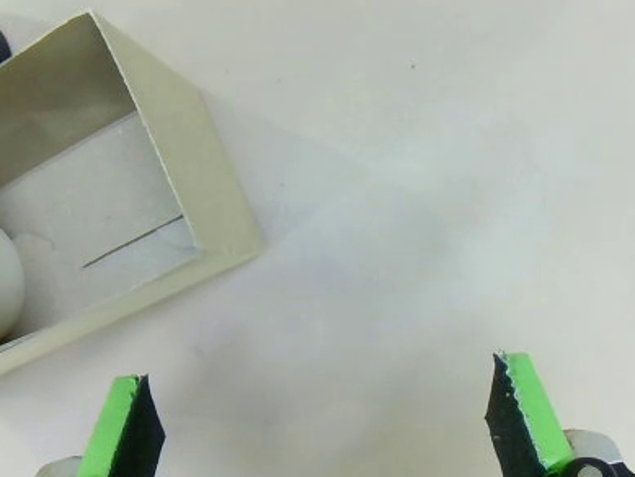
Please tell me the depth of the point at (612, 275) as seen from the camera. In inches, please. Somewhere near 9.0 in.
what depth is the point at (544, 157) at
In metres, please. About 0.234 m from the camera.
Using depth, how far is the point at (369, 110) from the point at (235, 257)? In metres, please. Looks like 0.085 m.
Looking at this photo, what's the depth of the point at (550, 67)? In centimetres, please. Looks like 23.5 cm.
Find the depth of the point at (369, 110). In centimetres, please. It's roughly 24.4 cm from the lens.
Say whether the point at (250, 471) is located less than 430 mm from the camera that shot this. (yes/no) yes
